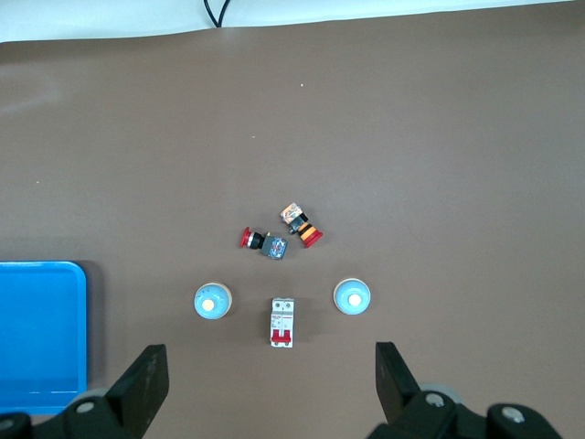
The straight-line distance between the surface at (25, 16) and the surface at (327, 87) is 0.567 m.
Seen from the camera, the surface at (357, 326) lies at a depth of 0.628 m.
From the lens, the surface at (161, 411) is about 0.632 m away.
The depth of the surface at (327, 87) is 0.635 m.
The distance from the camera to the surface at (483, 247) is 0.625 m.
From the lens, the surface at (385, 91) is about 0.633 m away.
